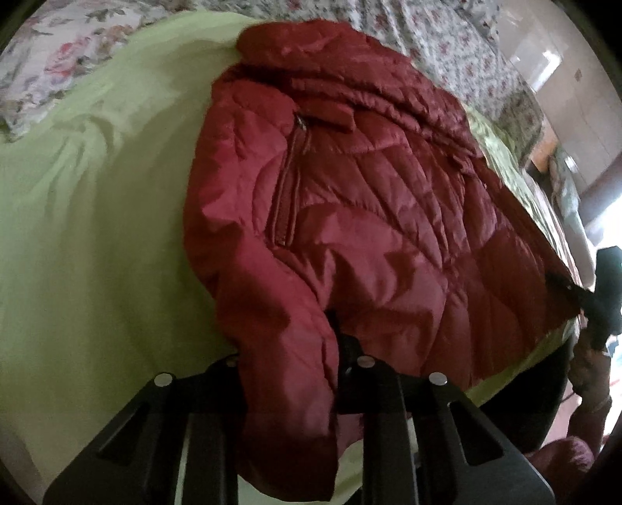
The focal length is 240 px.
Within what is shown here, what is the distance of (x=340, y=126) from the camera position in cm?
20.2

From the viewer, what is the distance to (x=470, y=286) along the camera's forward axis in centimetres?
19.1

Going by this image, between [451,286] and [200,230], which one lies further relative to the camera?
[451,286]

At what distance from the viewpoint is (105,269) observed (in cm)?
12.5

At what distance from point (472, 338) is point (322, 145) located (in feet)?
0.722

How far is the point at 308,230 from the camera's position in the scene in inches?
5.88

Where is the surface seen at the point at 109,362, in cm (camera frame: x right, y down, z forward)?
(-12.0, 6.8, 10.4)

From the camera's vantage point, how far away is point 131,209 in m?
0.147

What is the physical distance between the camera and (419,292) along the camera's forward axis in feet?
0.514

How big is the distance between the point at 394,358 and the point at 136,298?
17.1cm

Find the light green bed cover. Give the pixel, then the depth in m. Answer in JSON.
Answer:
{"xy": [97, 232], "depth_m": 0.131}

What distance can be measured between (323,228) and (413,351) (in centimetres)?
10.4

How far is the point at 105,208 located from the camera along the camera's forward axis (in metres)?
0.139

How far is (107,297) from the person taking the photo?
0.119 meters

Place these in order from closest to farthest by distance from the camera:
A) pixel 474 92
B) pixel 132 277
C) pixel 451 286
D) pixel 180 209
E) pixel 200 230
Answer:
pixel 200 230, pixel 132 277, pixel 180 209, pixel 451 286, pixel 474 92

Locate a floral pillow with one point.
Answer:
(65, 58)

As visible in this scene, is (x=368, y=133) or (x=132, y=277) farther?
(x=368, y=133)

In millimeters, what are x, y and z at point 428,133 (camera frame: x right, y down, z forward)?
(190, -180, 287)

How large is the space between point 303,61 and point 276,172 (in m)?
0.167

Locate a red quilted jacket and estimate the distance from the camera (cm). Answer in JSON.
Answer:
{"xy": [369, 217], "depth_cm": 17.6}
